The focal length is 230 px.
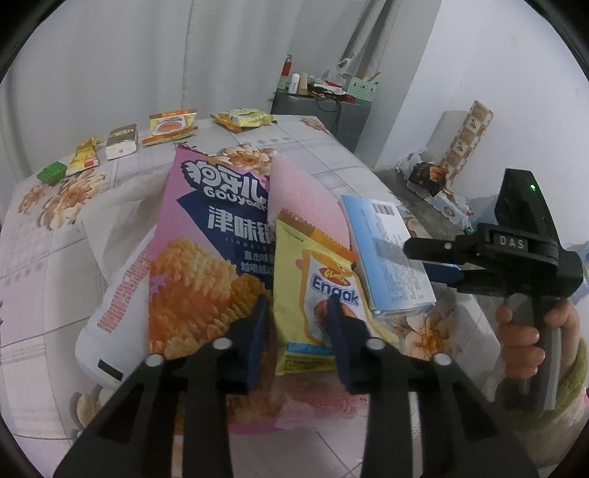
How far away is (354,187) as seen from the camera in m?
0.324

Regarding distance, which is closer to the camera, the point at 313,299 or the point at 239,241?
the point at 313,299

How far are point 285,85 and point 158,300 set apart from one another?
46.57 inches

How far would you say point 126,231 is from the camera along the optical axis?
154 mm

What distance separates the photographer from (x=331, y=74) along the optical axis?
109.0cm

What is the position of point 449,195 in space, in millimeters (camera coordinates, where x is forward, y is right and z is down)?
(1289, 1081, -363)

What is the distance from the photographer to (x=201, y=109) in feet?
2.650

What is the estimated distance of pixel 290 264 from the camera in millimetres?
133

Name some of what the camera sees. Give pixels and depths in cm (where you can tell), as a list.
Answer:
- big pink crisp bag (206, 265): 12.5 cm
- yellow biscuit packet (324, 294)

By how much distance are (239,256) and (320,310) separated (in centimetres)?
6.4

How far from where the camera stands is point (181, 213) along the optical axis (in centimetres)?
13.5

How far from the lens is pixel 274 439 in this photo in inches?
4.58

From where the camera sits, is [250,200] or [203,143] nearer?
[250,200]

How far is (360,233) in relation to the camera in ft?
0.681

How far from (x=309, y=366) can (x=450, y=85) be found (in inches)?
75.90

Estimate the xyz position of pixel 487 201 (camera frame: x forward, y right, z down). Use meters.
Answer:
(1.197, 1.420, -0.337)

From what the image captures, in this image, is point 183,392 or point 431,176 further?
point 431,176

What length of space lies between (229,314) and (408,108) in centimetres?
154.7
